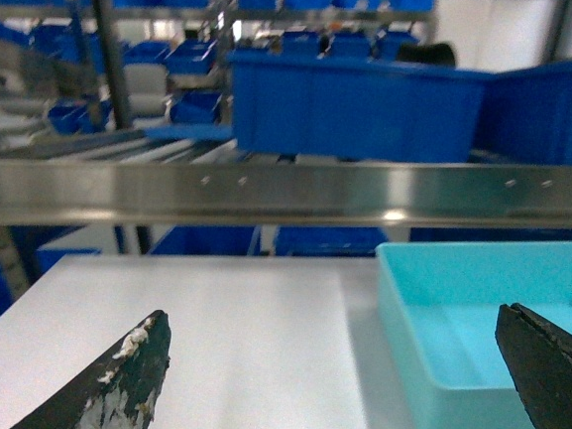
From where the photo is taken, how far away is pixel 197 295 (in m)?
0.602

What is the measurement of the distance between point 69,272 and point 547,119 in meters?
0.847

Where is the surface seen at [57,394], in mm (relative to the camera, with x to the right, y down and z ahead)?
(-40, 32, 70)

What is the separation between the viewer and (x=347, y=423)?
1.283 feet

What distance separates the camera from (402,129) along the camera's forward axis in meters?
0.739

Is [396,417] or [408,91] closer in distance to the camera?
[396,417]

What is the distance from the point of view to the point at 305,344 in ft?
1.624

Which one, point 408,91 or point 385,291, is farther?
point 408,91

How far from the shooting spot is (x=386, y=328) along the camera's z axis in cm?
50.3

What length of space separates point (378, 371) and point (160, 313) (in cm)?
40.6

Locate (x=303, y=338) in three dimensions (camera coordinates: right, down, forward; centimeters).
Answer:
(2.3, 15.8, 50.5)

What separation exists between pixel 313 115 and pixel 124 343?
2.308ft

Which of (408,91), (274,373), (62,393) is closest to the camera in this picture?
(62,393)

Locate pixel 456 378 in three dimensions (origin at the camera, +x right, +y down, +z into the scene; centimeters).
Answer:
(19.0, 18.4, 43.0)

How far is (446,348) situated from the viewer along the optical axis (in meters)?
0.474

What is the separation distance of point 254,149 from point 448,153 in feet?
1.220

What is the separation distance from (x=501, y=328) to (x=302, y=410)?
35.9cm

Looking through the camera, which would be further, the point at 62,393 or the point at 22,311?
the point at 22,311

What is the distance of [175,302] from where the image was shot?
0.589 m

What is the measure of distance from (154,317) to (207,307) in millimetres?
502

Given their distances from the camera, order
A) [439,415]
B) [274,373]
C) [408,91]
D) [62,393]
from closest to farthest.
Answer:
[62,393], [439,415], [274,373], [408,91]

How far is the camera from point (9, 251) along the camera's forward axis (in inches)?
27.40

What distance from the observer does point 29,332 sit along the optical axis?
54.0cm
